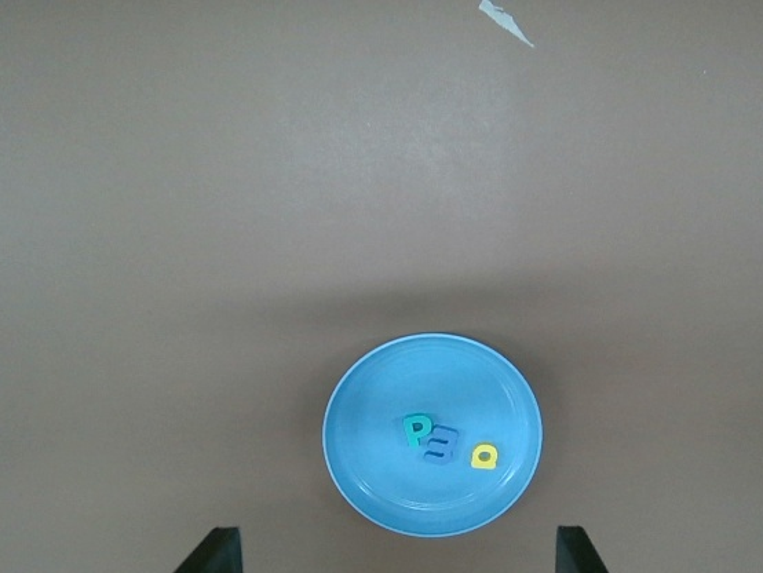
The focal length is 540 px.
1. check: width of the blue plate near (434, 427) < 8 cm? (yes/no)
No.
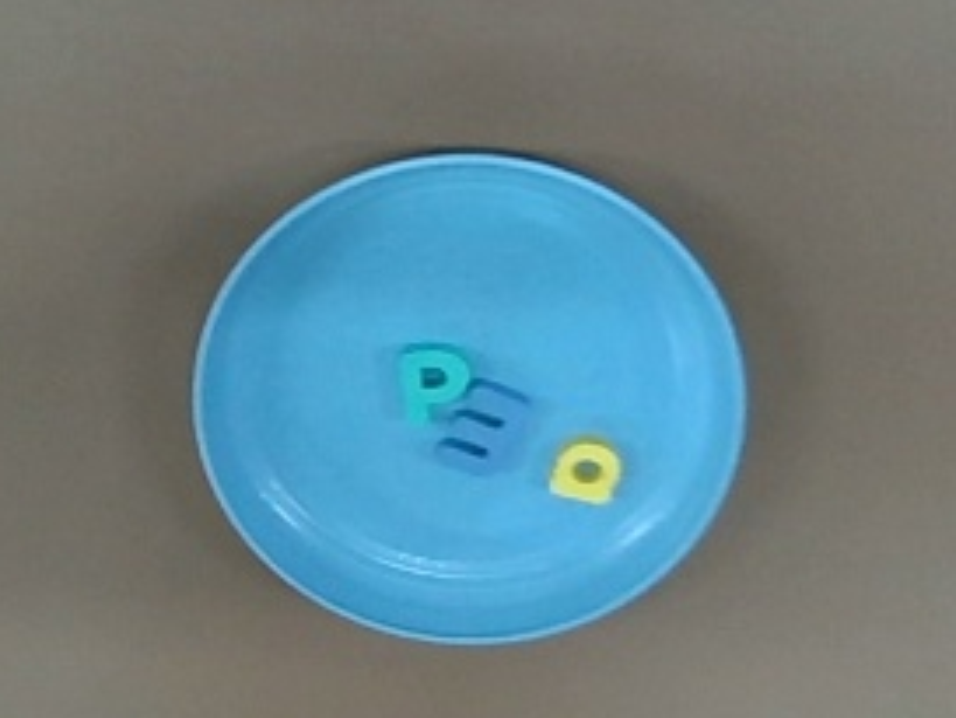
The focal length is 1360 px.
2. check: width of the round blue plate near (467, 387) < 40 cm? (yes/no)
Yes.
